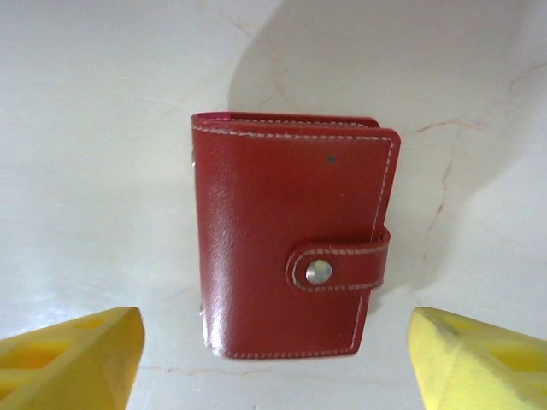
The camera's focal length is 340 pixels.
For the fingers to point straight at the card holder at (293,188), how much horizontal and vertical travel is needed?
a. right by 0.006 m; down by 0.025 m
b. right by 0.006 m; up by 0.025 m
b.

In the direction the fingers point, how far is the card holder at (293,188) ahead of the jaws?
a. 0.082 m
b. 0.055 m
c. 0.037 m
c.

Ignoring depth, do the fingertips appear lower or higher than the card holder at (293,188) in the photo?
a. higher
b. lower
b.

